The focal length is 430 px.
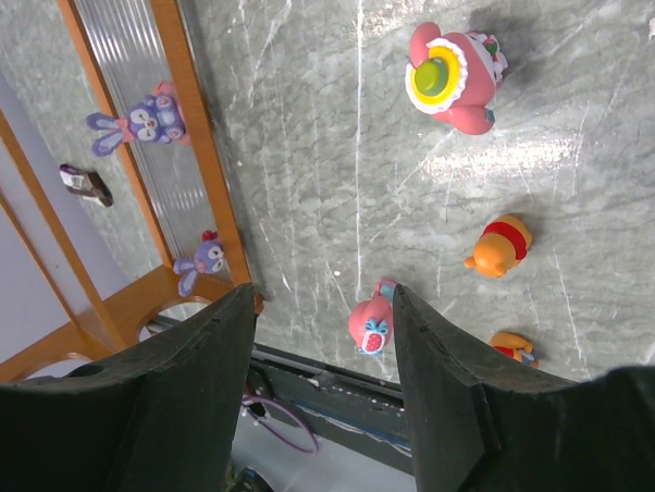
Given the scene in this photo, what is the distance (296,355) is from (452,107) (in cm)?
42.9

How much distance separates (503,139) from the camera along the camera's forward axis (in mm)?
247

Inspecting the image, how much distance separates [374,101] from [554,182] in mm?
125

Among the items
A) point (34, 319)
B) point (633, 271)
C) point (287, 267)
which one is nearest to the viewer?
point (633, 271)

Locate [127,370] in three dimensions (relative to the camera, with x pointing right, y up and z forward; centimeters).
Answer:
(-3.5, -2.2, 7.6)

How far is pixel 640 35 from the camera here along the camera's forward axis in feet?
0.606

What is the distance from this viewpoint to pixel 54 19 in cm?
50.2

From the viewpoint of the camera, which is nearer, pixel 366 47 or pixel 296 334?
pixel 366 47

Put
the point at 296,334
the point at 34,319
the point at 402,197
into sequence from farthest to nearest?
1. the point at 34,319
2. the point at 296,334
3. the point at 402,197

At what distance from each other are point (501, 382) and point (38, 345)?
0.570 meters

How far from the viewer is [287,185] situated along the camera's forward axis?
1.279 feet

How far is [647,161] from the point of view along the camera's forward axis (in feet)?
0.679

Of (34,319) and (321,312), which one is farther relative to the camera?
(34,319)

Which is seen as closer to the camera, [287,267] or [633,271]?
[633,271]

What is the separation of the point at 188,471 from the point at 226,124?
14.15 inches

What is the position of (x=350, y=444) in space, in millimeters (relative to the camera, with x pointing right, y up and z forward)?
(32, -266, 574)

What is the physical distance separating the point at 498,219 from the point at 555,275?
0.053 m

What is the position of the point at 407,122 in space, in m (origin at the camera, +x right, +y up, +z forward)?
(0.053, 0.082, 0.280)

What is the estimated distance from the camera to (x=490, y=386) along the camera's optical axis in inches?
2.41

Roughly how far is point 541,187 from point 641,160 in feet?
0.167

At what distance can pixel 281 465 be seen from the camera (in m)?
0.819

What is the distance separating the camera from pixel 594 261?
0.249 m

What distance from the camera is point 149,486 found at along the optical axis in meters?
0.073
